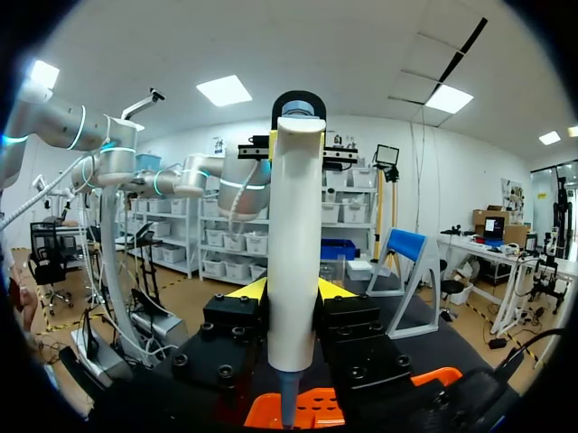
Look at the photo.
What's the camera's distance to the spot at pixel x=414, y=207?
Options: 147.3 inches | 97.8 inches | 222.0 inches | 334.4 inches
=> 97.8 inches
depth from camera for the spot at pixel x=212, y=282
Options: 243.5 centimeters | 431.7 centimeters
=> 243.5 centimeters
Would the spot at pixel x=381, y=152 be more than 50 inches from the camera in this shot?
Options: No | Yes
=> Yes
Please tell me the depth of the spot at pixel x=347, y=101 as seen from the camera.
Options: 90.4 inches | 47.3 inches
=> 90.4 inches
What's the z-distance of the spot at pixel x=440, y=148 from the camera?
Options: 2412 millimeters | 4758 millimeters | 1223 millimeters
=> 2412 millimeters
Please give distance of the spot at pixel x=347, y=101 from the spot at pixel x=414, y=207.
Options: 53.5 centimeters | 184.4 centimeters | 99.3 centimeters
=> 184.4 centimeters
